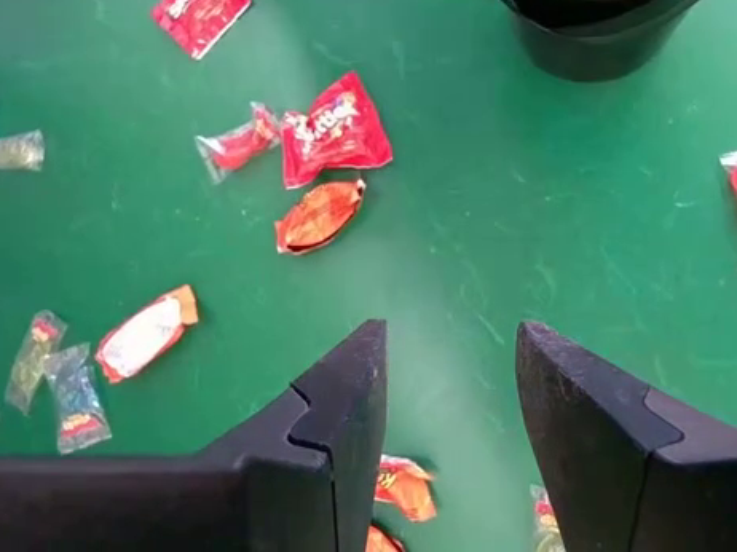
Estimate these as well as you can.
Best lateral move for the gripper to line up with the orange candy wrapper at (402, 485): left.
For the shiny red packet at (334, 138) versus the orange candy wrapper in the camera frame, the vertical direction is up.
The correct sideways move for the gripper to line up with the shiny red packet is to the left.
